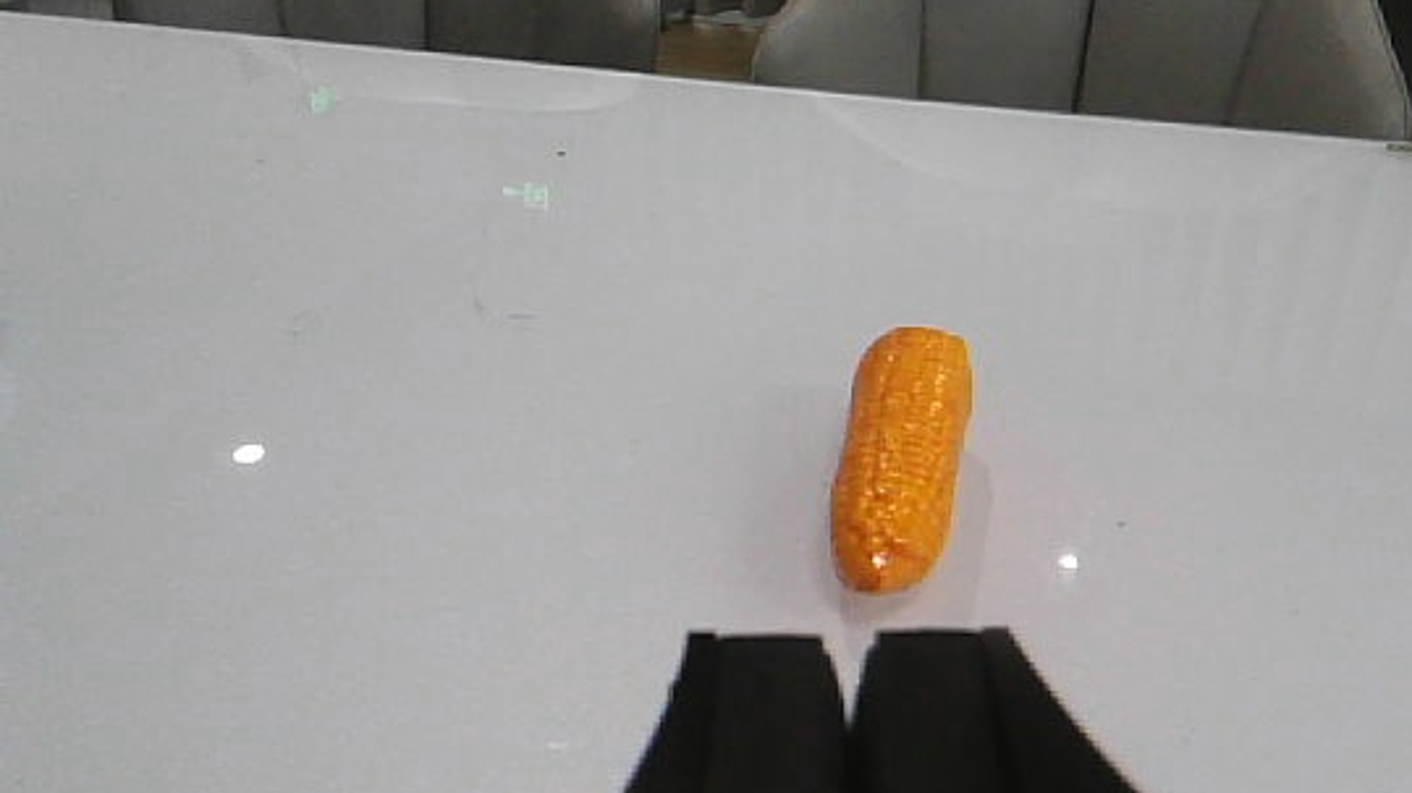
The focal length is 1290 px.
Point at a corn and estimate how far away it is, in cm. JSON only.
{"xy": [910, 396], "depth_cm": 43.8}
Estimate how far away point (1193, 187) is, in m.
0.76
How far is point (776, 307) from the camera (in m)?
0.59
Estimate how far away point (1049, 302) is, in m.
0.61
